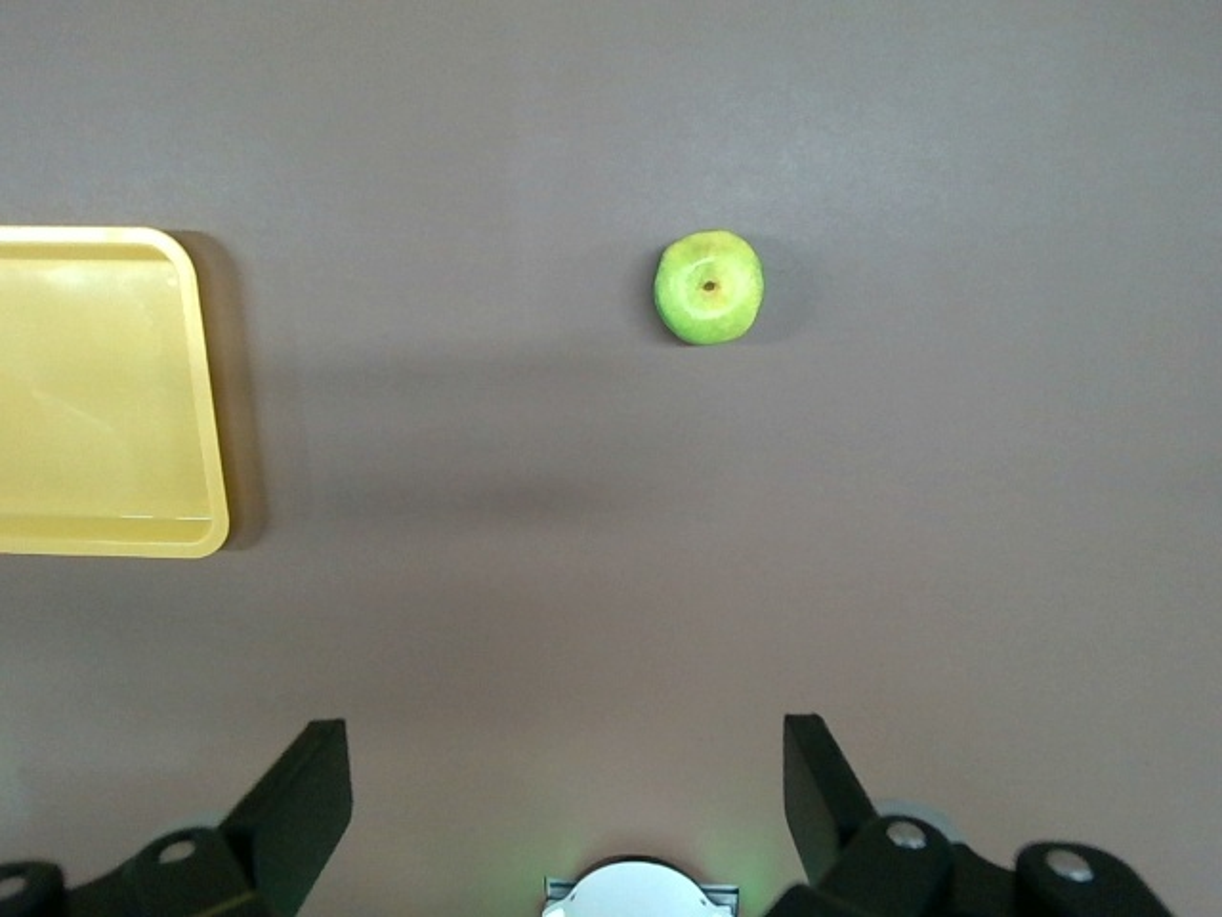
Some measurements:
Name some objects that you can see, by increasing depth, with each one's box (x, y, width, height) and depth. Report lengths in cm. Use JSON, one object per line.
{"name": "green apple", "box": [655, 229, 109, 115], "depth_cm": 49.2}
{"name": "yellow plastic tray", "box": [0, 227, 229, 331], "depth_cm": 61.2}

